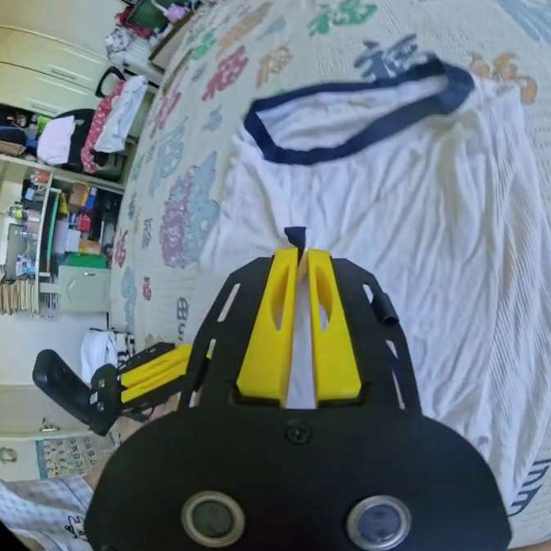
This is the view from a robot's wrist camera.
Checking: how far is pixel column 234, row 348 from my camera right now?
7.3 cm
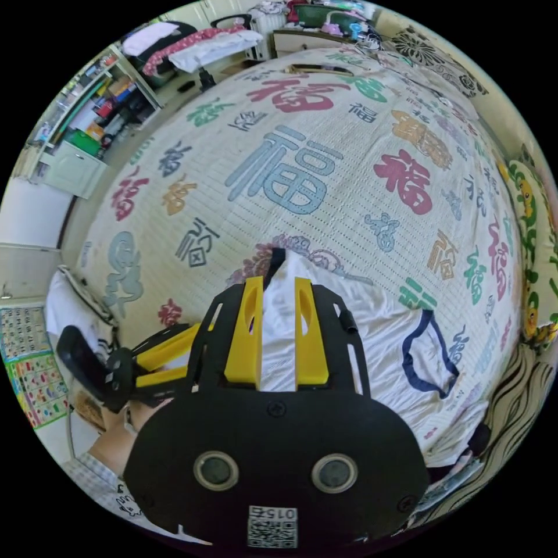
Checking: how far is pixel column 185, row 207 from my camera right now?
22.1 cm
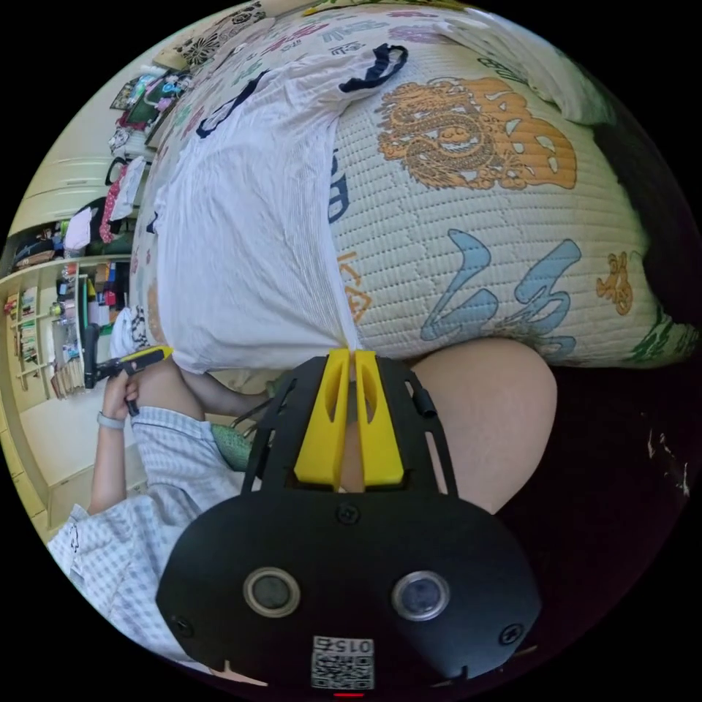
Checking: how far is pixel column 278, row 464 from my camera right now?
6.0 cm
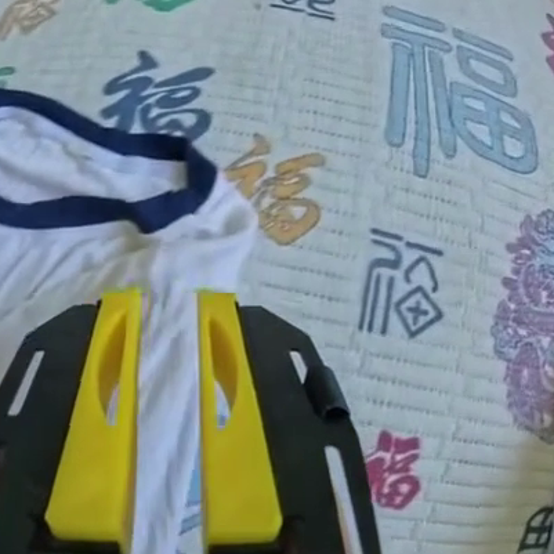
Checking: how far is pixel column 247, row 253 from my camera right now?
23.7 cm
